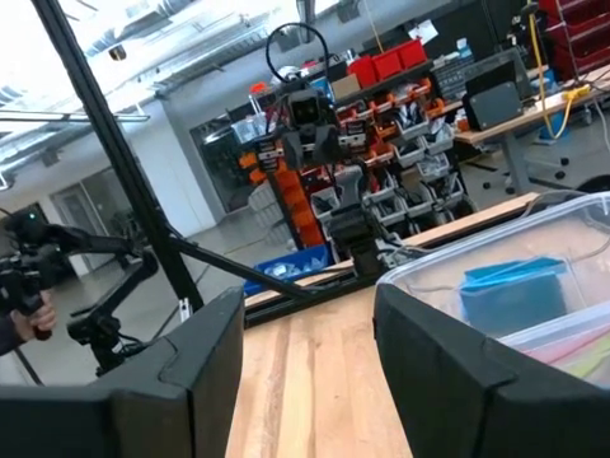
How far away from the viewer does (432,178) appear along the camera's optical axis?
7.636 feet

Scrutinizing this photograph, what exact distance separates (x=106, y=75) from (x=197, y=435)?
16.142 feet

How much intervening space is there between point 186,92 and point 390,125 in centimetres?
349.2

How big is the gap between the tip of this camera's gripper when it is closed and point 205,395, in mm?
48

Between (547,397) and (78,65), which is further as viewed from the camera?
(78,65)

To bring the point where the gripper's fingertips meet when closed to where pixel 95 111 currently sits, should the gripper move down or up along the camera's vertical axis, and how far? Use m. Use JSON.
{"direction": "up", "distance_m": 0.236}

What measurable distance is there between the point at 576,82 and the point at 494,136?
1.758ft

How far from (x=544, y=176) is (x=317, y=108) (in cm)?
348.8

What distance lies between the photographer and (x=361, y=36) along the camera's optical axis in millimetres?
4946

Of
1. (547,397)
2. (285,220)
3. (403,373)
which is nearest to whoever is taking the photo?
(547,397)

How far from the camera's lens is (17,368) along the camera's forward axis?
2.33m

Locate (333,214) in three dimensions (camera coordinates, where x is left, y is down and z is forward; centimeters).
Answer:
(-5.2, -2.8, 79.6)

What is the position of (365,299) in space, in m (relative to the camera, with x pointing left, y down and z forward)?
(-0.108, 0.129, 0.761)

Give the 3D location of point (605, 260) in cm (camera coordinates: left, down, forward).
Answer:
(-31.5, 3.3, 46.0)

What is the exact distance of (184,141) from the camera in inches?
199.44

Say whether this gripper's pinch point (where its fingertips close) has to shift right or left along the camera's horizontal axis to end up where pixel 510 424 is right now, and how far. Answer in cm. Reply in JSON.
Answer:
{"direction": "right", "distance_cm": 2.7}

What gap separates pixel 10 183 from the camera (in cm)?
456.9

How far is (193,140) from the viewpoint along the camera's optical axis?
5084mm

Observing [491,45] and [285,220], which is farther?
[491,45]

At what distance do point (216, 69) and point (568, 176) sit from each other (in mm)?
3820

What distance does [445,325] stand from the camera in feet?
0.27

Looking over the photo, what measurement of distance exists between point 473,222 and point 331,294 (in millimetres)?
337

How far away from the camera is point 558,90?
2350mm

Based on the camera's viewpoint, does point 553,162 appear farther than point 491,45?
No

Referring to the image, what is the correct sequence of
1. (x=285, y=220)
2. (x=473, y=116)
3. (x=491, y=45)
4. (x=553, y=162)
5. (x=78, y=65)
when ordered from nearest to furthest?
(x=78, y=65), (x=473, y=116), (x=285, y=220), (x=553, y=162), (x=491, y=45)

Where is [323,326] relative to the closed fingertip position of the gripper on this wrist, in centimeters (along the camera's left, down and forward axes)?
(-3.0, 15.0, 61.0)

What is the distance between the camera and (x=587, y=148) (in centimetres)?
377.4
